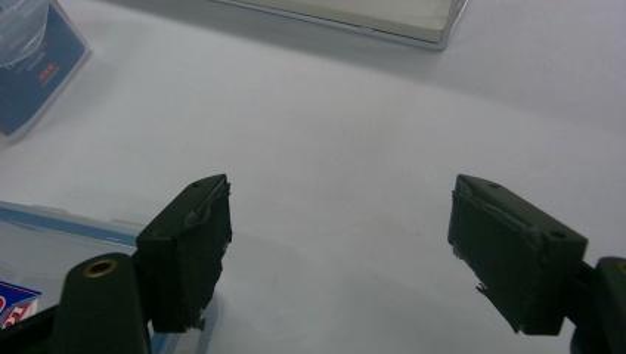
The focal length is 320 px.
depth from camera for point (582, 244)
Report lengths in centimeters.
About 6.3 cm.
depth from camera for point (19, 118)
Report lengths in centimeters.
About 22.2 cm.
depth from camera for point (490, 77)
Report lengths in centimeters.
About 21.3 cm.
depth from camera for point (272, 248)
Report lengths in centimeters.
About 16.4 cm.
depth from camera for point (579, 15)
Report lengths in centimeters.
About 23.8 cm.
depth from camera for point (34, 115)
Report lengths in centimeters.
About 23.1 cm.
